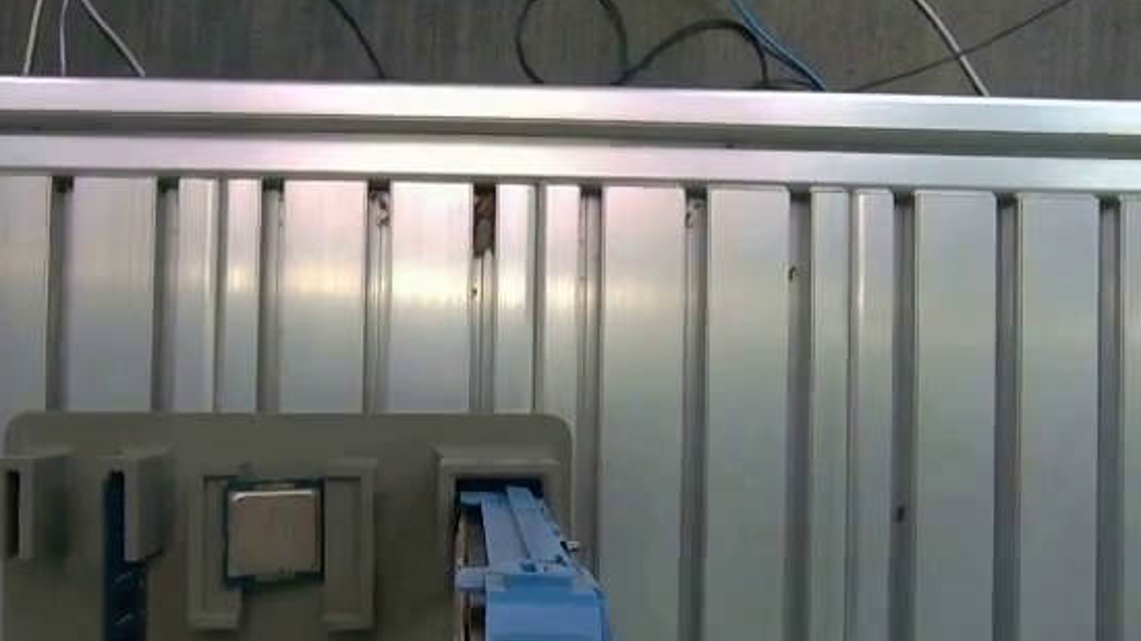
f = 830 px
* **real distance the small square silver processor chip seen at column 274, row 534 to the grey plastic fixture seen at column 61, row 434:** 0.088 meters
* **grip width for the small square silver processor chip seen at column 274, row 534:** 0.032 meters
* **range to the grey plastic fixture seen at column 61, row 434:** 0.299 meters
